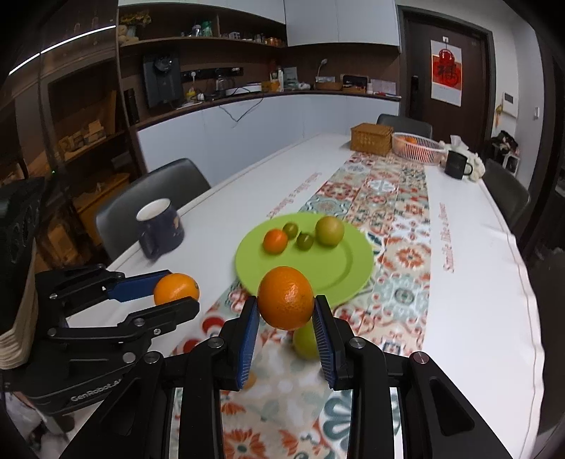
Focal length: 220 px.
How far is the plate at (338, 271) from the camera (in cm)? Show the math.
Real span ~ 21.7 cm
Edges: (238, 246), (372, 267)
Span in the image = sqrt((372 - 238)**2 + (267 - 246)**2) = 136 px
Depth = focal length * real span / span in the image = 220 * 21.7 / 136 = 35.1 cm
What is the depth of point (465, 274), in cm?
29.2
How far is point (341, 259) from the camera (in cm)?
34.2
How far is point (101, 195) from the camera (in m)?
0.725
